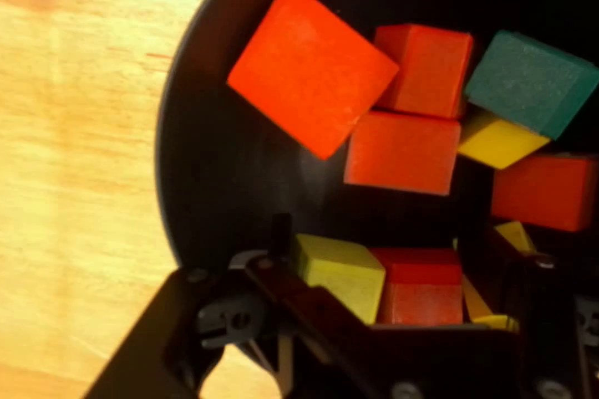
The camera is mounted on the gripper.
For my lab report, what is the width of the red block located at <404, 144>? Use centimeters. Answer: approximately 2.5 centimeters
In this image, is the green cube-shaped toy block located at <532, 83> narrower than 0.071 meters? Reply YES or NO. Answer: YES
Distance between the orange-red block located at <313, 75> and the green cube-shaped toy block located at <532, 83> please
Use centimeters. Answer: approximately 6.6 centimeters
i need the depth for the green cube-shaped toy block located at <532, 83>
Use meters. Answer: approximately 0.123 meters
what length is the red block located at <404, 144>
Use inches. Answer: approximately 1.4 inches
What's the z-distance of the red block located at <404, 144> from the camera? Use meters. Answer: approximately 0.134 meters
